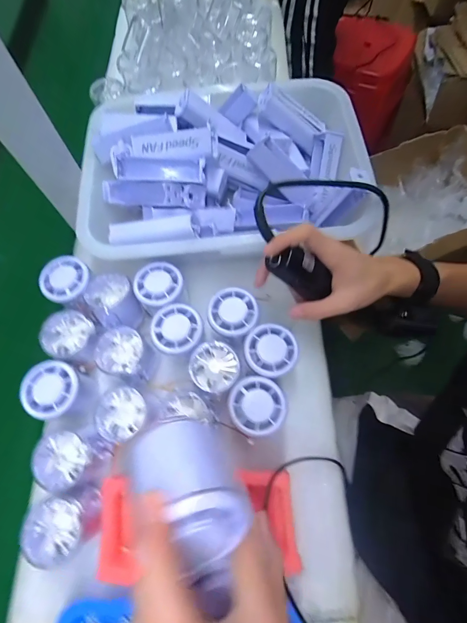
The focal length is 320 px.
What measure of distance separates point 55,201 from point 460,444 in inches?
20.78

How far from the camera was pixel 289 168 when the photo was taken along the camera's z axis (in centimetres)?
41.2

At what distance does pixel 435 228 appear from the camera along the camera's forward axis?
0.972 metres

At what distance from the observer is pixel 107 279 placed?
0.388 m

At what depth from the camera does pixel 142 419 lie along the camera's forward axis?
0.336 meters

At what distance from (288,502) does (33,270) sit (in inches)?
23.10

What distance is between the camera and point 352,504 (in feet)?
1.526

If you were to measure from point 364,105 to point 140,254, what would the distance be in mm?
1078

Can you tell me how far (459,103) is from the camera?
1032 mm

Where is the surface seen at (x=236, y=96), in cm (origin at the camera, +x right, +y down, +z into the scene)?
(0.4, -29.1, 43.8)

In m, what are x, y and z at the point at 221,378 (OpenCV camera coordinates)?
(-0.012, 0.072, 0.349)

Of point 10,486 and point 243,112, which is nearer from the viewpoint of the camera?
point 243,112

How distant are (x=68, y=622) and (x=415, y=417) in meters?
0.495

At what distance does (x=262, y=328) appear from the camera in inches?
13.90

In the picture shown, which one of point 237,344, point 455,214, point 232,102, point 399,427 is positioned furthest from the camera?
point 455,214

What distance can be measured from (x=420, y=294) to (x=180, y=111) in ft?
1.206

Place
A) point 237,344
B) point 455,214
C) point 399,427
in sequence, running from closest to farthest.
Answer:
point 237,344 < point 399,427 < point 455,214

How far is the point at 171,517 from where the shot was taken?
0.144 m

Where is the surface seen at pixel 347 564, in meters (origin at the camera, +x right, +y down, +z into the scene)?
(0.115, 0.255, 0.326)

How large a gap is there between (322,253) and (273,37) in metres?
0.510

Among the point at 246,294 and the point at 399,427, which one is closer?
the point at 246,294

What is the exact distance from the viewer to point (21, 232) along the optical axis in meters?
0.579

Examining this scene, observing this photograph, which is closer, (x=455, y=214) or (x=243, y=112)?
(x=243, y=112)
